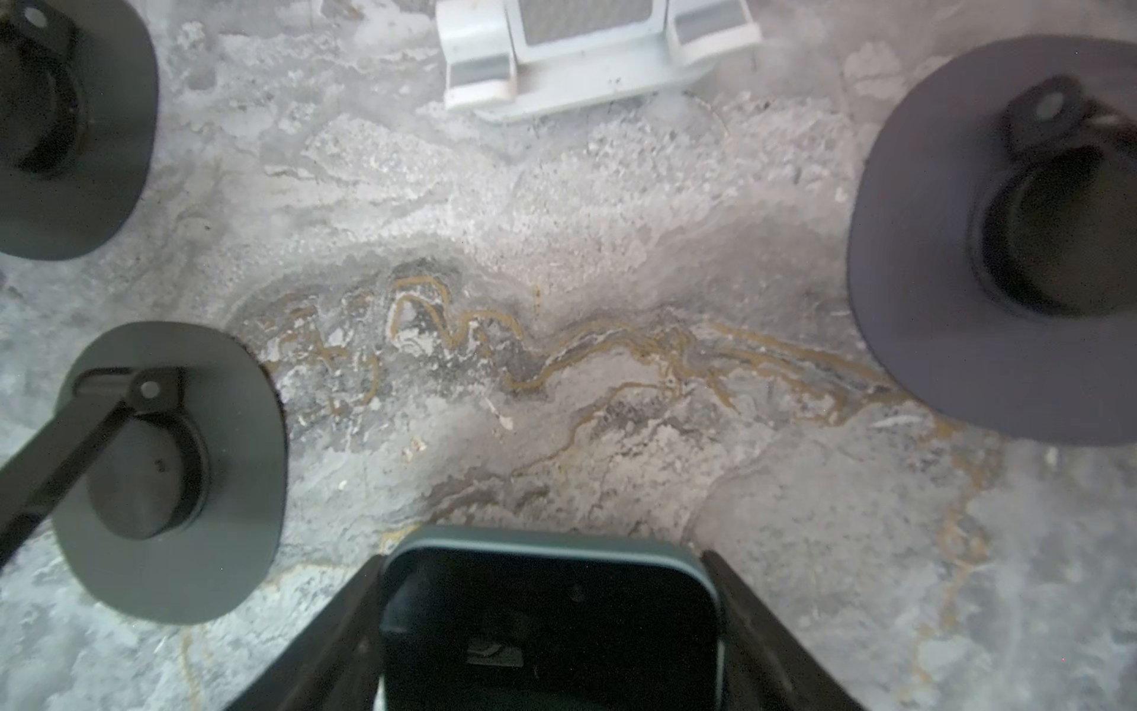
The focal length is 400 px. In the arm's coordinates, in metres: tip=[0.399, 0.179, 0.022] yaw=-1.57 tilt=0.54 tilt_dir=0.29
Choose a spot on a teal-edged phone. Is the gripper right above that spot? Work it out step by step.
Teal-edged phone: at (549, 621)
Where the gripper would land: (536, 575)
Gap right in the image ≈ 0.005 m
Gap up in the image ≈ -0.003 m
Image right, in the arm's axes = (cos(yaw), sin(yaw)) = (cos(-1.57), sin(-1.57)) = (0.001, -1.000)
Image up, in the arm's axes = (-sin(yaw), cos(yaw)) = (1.000, 0.001)
Move = gap right × image right + gap up × image up = 0.005 × (0.001, -1.000) + (-0.003) × (1.000, 0.001) = (-0.003, -0.005) m
New position = tip + move = (0.399, 0.179) + (-0.003, -0.005) = (0.396, 0.174) m
Length of the move = √((-0.003)² + (-0.005)²) = 0.006 m
Lined up (within 0.02 m)? 0.006 < 0.02, so yes
